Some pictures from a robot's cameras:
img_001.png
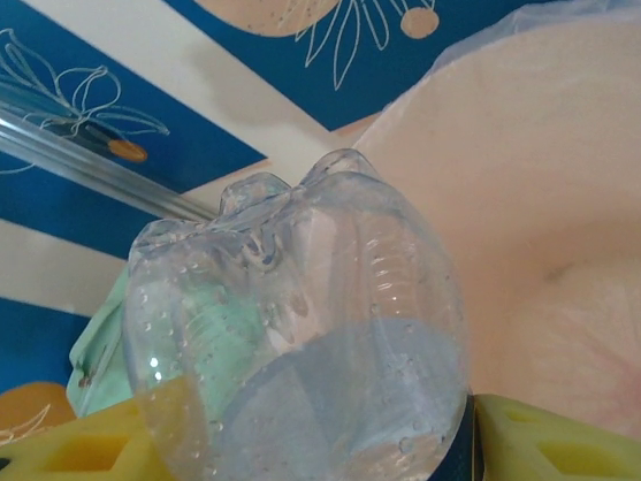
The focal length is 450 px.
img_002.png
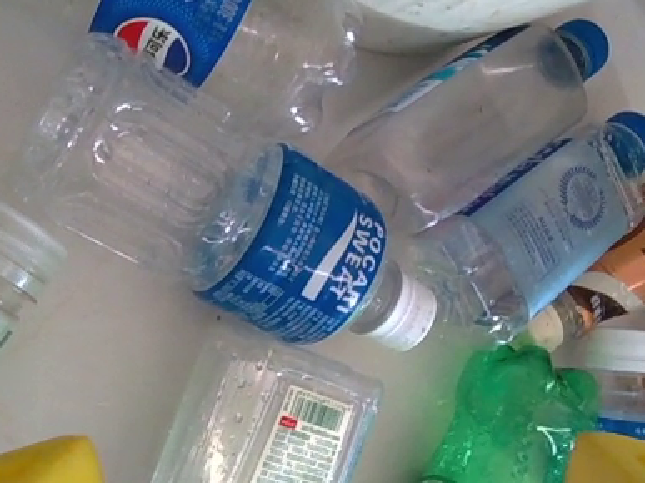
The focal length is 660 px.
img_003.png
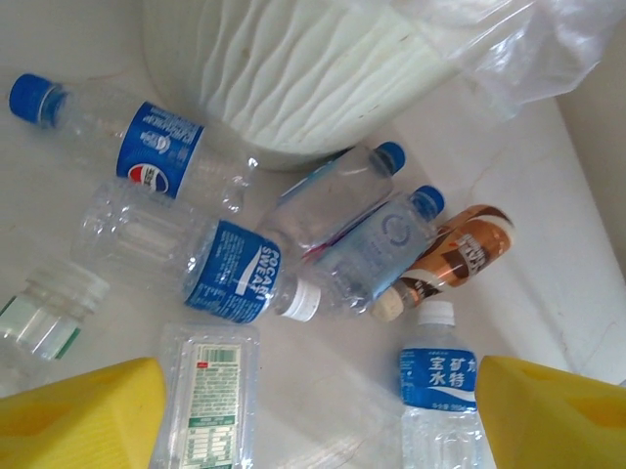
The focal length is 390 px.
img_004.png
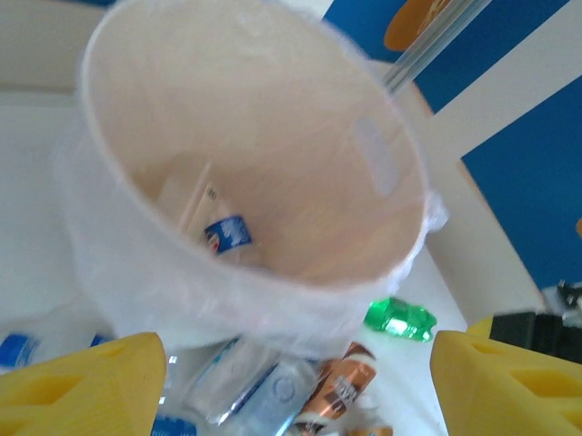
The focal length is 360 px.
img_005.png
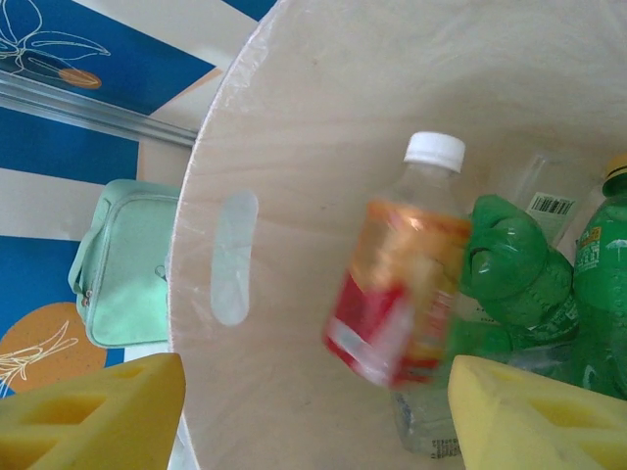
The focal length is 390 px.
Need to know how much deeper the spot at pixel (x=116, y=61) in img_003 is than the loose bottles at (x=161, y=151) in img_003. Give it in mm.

Approx. 58 mm

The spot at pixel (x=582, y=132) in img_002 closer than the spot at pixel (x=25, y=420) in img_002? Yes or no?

No

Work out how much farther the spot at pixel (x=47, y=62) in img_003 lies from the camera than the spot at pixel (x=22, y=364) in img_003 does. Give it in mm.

Approx. 50 mm

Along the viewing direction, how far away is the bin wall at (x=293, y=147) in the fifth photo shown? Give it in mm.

Approx. 247 mm

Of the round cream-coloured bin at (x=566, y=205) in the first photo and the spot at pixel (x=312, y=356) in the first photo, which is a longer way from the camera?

The round cream-coloured bin at (x=566, y=205) in the first photo

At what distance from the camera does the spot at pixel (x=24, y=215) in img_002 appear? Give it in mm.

Approx. 191 mm

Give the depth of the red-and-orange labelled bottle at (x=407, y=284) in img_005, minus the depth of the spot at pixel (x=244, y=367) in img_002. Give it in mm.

-28 mm

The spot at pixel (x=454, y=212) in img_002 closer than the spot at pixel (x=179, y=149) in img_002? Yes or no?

No

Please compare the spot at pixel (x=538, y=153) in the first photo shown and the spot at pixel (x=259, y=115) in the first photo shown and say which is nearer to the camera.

The spot at pixel (x=538, y=153) in the first photo shown

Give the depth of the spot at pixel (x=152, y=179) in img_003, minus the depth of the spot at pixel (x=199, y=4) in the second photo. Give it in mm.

46 mm

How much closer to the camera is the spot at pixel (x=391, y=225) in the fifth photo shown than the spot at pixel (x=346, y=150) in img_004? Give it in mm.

188 mm

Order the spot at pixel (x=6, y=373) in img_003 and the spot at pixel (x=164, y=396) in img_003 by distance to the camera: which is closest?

The spot at pixel (x=164, y=396) in img_003

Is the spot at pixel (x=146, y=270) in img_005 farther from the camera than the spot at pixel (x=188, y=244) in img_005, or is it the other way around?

The spot at pixel (x=146, y=270) in img_005

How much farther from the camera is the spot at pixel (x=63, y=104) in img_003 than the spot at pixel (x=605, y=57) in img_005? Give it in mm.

76 mm

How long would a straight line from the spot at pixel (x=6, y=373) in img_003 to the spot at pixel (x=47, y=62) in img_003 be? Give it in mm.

Approx. 217 mm

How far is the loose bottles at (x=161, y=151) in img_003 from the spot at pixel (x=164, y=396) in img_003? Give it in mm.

Approx. 187 mm

